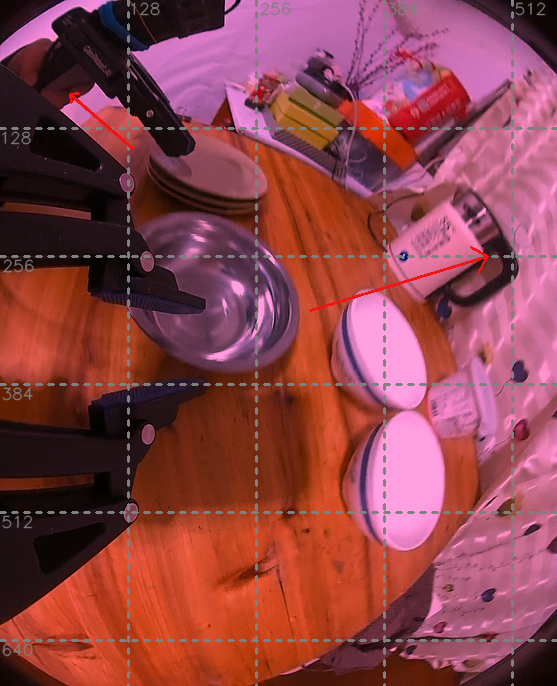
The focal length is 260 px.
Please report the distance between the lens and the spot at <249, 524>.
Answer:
Roughly 14.6 centimetres
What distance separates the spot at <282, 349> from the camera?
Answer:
Roughly 17.1 centimetres
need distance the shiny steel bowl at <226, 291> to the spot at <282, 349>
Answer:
Roughly 7.4 centimetres
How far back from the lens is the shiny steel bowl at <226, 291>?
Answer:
Roughly 21.0 centimetres
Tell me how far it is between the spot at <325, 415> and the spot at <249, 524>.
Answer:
Roughly 11.3 centimetres
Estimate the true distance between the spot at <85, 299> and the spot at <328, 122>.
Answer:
Roughly 69.1 centimetres
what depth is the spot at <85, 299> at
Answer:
Roughly 15.2 centimetres
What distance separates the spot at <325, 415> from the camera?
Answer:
Roughly 21.9 centimetres
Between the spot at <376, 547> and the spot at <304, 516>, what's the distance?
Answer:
Roughly 10.4 centimetres
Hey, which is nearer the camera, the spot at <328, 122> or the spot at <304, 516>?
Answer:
The spot at <304, 516>
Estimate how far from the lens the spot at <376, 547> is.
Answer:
Roughly 18.2 centimetres
